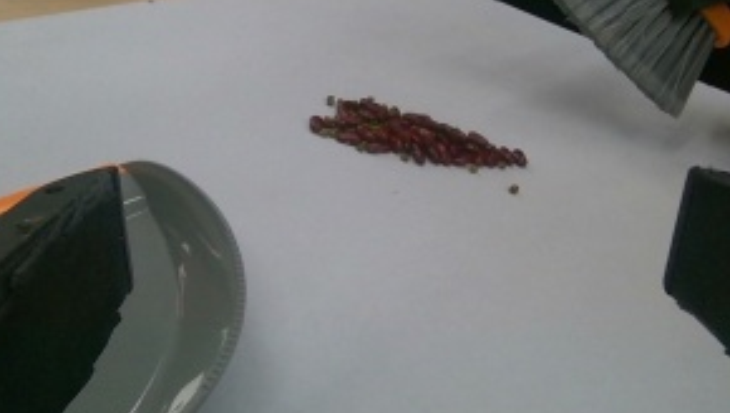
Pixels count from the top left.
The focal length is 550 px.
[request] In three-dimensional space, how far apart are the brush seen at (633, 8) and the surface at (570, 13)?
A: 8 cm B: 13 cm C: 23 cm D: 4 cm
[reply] D
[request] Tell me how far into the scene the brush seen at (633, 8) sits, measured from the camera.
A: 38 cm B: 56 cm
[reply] A
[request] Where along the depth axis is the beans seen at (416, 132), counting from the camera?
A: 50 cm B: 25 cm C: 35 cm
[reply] C
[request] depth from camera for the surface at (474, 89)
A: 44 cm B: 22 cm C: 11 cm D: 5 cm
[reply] A
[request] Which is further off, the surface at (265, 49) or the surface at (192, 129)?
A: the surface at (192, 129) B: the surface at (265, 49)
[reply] B
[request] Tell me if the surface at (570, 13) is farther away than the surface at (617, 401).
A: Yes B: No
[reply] A
